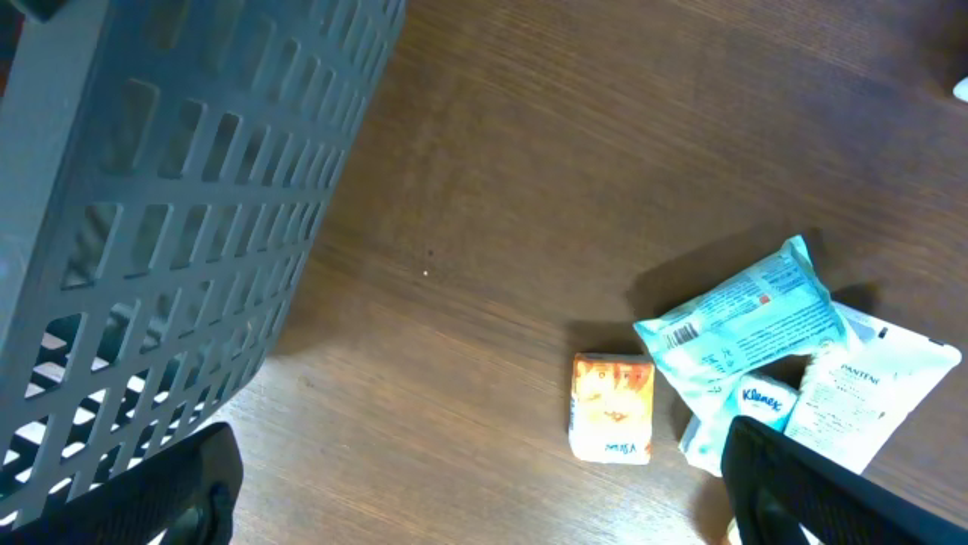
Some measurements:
[request] Edge to edge, how wide is the orange box, in centimeters? Roughly is fine.
[reply] ~6 cm
[request] Between the grey basket at [183, 227] and the orange box at [611, 407], how far is it, in centimeters? Roughly is fine.
[reply] ~28 cm
[request] What's the range from the camera to the teal packet, in centimeters? Roughly is fine.
[reply] ~32 cm
